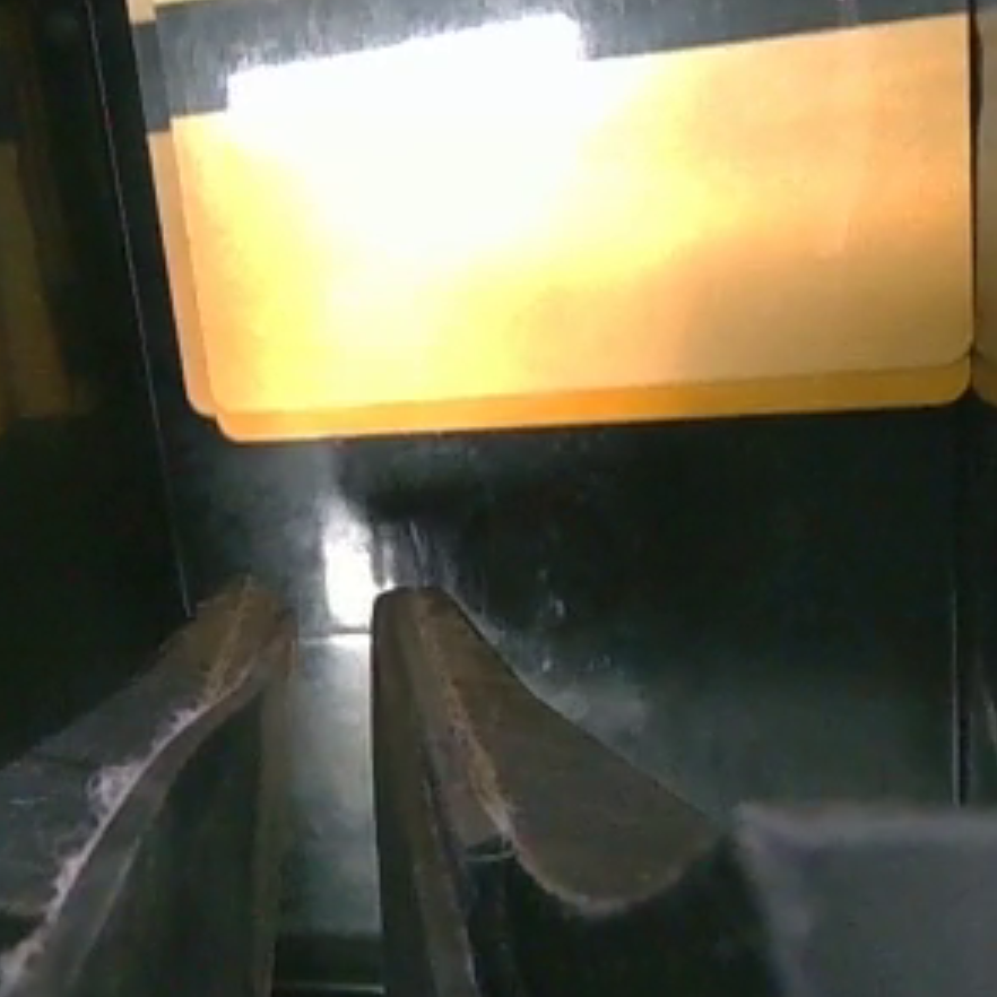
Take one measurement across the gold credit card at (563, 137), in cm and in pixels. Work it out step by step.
Real size ≈ 9.0 cm
Edges: (152, 161), (968, 114)
Size in the image = √((968 - 152)² + (161 - 114)²) = 817 px
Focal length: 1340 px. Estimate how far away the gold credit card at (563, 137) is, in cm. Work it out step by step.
Depth = focal length × real size / size in the image = 1340 × 9.0 / 817 = 14.8 cm
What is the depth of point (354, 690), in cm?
18.1
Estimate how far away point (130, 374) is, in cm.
16.9
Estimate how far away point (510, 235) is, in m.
0.15
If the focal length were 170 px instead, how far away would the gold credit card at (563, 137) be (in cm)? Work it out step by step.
Depth = focal length × real size / size in the image = 170 × 9.0 / 817 = 1.9 cm
